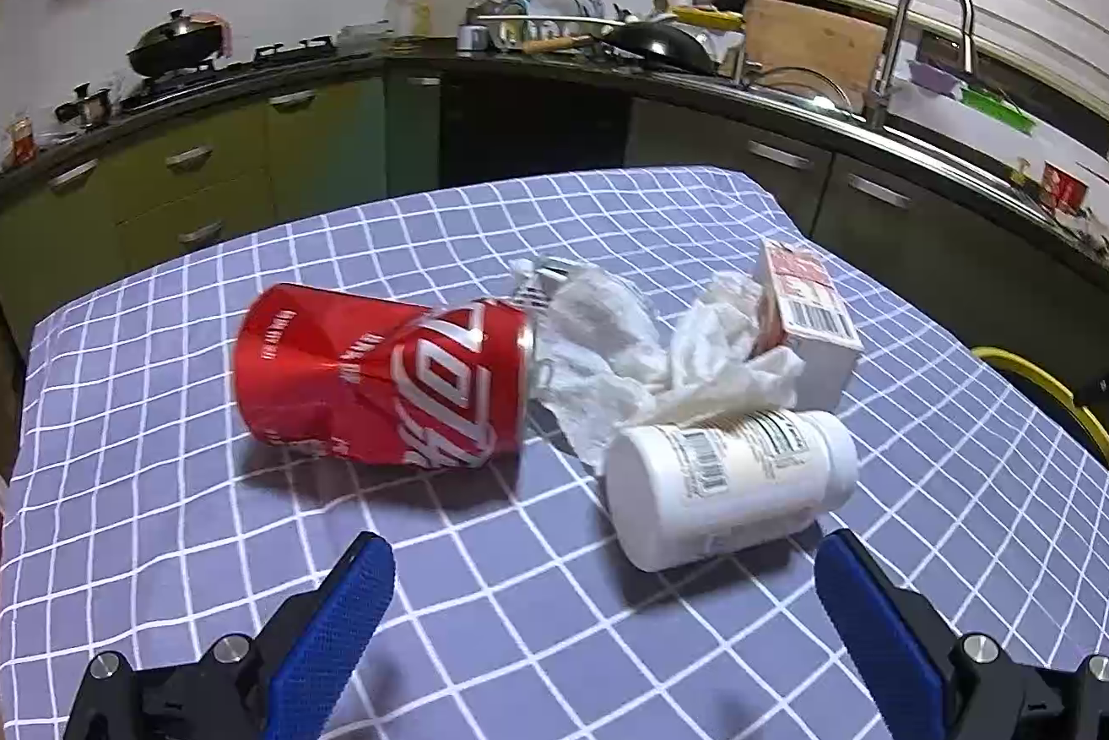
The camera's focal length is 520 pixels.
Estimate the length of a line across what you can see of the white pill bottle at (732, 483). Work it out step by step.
True span ~ 4.3 cm
Edges: (724, 419), (741, 550)
Apparent span = sqrt((741 - 724)**2 + (550 - 419)**2) = 132 px
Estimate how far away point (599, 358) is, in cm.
23.1
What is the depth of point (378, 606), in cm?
10.0
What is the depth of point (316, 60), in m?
1.104
